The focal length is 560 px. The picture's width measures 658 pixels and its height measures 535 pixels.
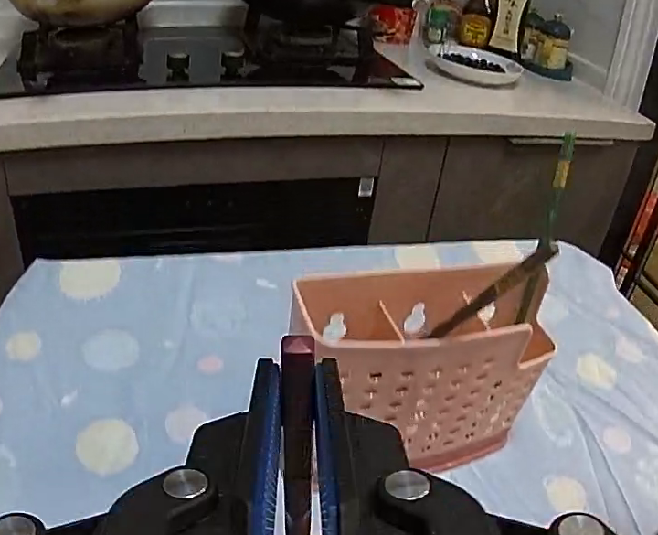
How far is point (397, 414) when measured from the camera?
0.340 m

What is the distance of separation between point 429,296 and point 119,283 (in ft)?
0.970

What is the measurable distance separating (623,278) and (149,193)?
1088 mm

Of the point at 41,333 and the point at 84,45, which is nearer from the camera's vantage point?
the point at 41,333

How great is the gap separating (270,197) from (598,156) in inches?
26.91

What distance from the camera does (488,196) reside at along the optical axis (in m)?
1.025

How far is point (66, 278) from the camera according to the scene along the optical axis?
49.8cm

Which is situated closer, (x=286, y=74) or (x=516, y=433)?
(x=516, y=433)

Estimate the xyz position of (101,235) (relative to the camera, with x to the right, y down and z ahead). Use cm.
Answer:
(-35.5, -4.7, 83.2)

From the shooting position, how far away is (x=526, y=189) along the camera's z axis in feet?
3.441

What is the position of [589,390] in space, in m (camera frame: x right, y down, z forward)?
(0.245, 0.118, 0.481)

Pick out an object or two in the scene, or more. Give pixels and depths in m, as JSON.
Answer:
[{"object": "gas hob", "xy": [194, 63], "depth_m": 0.921}, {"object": "pink slotted utensil holder", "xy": [442, 394], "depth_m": 0.339}, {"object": "blue patterned tablecloth", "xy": [112, 329], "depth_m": 0.465}]

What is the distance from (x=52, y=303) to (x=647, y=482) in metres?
0.551

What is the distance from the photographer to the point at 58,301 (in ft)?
1.570

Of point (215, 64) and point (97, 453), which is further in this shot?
point (215, 64)

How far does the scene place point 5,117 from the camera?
0.676 meters

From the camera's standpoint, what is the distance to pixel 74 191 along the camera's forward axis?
0.765 meters

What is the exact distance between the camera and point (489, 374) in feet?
1.127
